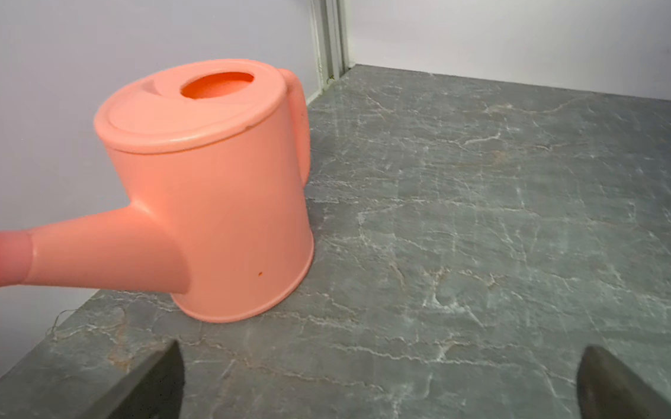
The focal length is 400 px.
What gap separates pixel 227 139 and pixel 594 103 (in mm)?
391

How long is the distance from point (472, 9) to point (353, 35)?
0.548 ft

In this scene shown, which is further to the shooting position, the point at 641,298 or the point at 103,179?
the point at 103,179

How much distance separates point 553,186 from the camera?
30.6 cm

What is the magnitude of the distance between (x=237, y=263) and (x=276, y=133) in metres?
0.070

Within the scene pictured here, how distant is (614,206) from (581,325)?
11.2 centimetres

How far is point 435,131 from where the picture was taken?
38.3 cm

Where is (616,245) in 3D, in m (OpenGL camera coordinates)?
(0.187, -0.022, -0.256)

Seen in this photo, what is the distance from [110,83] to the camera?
0.309m

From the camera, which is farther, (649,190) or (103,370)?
(649,190)

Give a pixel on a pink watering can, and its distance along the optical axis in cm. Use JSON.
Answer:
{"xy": [212, 190], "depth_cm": 19.8}

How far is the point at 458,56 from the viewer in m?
0.482

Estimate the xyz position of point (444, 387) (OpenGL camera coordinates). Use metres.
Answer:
(0.056, -0.081, -0.210)

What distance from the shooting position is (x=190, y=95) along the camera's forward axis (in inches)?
9.03

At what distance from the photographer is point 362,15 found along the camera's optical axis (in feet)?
1.685

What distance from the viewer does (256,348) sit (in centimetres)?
23.9

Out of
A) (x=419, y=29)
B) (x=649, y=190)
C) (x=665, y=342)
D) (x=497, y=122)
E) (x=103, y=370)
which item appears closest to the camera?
(x=665, y=342)

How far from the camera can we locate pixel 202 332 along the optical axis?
0.252 meters
